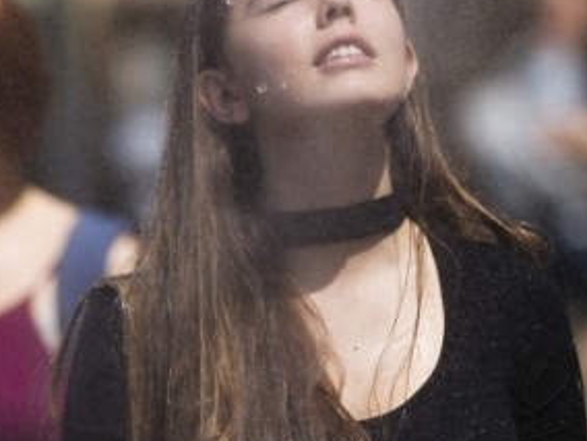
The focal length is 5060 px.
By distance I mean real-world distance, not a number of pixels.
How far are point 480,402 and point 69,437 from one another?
0.36 m

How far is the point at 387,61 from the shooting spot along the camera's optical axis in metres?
4.25

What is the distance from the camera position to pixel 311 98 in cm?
422

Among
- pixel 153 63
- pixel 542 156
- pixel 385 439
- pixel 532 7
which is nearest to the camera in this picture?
pixel 385 439

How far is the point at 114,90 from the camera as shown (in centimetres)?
1757

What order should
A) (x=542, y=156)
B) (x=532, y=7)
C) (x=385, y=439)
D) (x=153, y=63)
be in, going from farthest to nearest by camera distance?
(x=153, y=63)
(x=542, y=156)
(x=532, y=7)
(x=385, y=439)

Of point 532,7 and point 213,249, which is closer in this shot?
point 213,249

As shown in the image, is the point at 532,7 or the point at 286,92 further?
the point at 532,7

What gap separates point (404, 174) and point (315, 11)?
0.67ft

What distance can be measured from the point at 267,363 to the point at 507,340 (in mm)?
211

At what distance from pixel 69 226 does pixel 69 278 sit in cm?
11

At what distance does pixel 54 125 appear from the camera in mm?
6739

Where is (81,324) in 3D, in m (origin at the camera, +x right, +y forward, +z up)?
(-0.18, 4.38, -0.09)

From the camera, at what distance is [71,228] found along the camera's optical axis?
588 cm

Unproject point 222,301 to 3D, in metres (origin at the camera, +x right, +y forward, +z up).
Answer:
(-0.06, 4.23, -0.07)

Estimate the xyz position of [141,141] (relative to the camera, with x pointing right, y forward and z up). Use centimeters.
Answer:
(-33, 1110, 17)

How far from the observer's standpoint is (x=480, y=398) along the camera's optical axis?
13.7 ft

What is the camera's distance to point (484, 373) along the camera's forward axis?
13.8 feet

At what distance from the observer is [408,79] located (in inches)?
171

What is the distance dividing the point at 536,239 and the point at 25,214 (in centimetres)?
152

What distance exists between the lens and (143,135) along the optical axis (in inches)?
446

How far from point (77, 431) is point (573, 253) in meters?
4.88

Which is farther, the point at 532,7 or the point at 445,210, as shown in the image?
the point at 532,7
